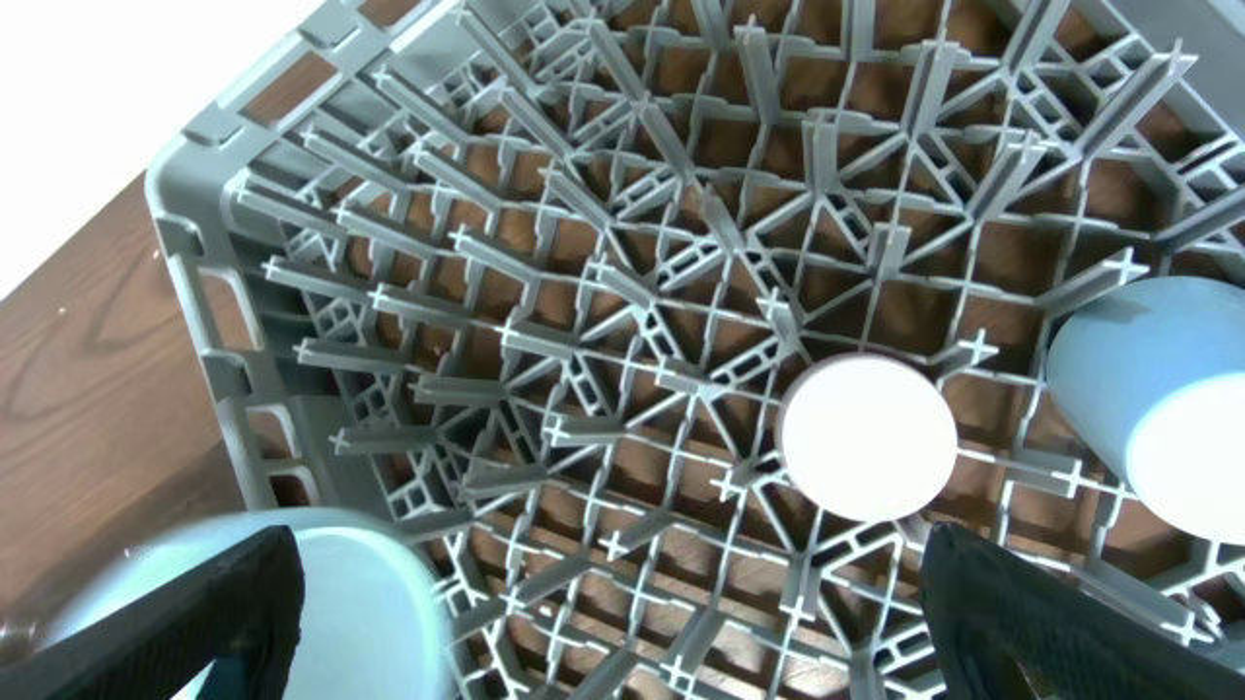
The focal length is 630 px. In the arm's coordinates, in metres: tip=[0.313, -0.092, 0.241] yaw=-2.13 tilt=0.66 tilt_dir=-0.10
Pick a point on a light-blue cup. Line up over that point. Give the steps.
Light-blue cup: pixel (1148, 350)
Where the gripper would land: (771, 485)
Offset right in the image ≈ 0.131 m
Offset up in the image ≈ 0.051 m
Image right, in the arm's axes = (cos(yaw), sin(yaw)) = (cos(-2.13), sin(-2.13)) = (-0.531, -0.848)
Image up, in the arm's axes = (-sin(yaw), cos(yaw)) = (0.848, -0.531)
Move = offset right · image right + offset up · image up = 0.131 · (-0.531, -0.848) + 0.051 · (0.848, -0.531) = (-0.026, -0.138) m
New position = tip + move = (0.313, -0.092) + (-0.026, -0.138) = (0.287, -0.230) m
Distance to move = √((-0.026)² + (-0.138)²) = 0.140 m
Lined up already (within 0.02 m)? 0.140 ≥ 0.02, so no
